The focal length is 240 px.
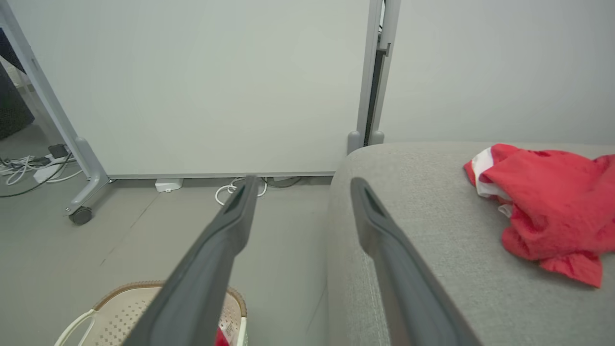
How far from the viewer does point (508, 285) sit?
214mm

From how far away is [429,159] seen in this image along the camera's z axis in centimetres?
40.1

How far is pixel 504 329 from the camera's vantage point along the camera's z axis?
187mm

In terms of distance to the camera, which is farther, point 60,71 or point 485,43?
point 60,71

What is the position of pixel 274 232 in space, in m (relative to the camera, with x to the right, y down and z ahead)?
(-0.099, 0.192, 0.743)

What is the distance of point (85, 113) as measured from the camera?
738 mm

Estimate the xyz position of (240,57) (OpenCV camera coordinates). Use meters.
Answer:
(-0.178, -0.312, 0.643)

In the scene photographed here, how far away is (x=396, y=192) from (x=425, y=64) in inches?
19.05

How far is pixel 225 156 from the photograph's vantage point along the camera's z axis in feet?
2.730

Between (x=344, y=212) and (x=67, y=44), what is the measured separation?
2.874 feet

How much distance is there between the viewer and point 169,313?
54 millimetres

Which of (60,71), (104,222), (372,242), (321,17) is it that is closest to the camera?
(372,242)

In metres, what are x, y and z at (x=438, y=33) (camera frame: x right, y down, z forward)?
(0.344, -0.356, 0.594)

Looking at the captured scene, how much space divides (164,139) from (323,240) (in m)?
0.627

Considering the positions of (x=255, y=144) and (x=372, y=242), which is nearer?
(x=372, y=242)

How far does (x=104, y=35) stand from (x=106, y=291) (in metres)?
0.682

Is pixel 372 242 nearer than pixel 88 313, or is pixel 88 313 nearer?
pixel 372 242

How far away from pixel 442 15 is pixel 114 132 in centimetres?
104.3

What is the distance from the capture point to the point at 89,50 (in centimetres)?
62.8

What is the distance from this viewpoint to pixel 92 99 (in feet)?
2.334

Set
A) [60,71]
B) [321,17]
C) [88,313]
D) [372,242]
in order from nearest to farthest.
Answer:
[372,242] < [88,313] < [321,17] < [60,71]

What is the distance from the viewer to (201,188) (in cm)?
92.3

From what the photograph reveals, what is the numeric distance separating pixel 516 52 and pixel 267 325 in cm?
94.4
